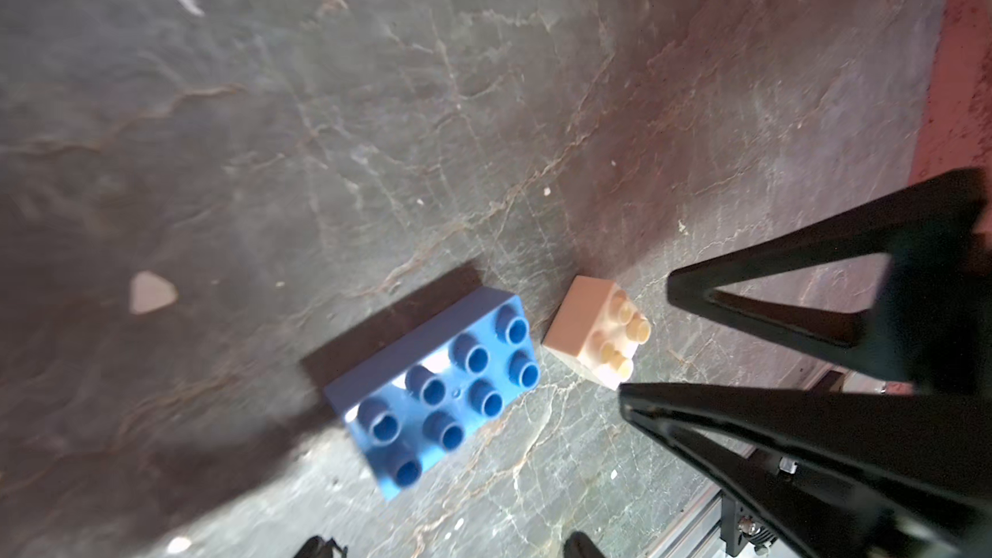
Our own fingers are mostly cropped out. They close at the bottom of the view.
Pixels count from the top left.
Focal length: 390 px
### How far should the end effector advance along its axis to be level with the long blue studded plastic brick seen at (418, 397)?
~2.6 centimetres

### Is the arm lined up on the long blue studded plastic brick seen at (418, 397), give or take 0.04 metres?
Yes

